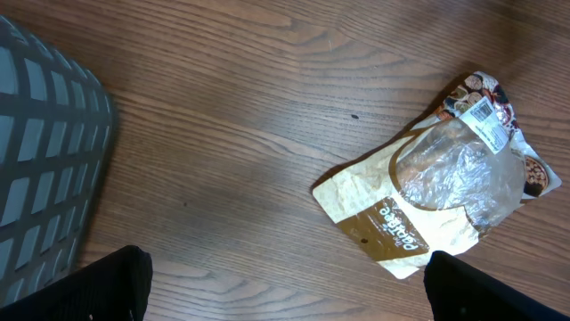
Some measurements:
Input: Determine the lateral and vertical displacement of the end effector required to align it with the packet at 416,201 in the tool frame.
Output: The gripper should go 12.6 centimeters to the right and 8.5 centimeters down.
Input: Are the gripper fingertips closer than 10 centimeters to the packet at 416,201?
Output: No.
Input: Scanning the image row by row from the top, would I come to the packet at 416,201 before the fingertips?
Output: Yes.
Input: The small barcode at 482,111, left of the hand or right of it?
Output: My answer: right.
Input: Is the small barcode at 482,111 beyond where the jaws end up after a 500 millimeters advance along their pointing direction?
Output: No.
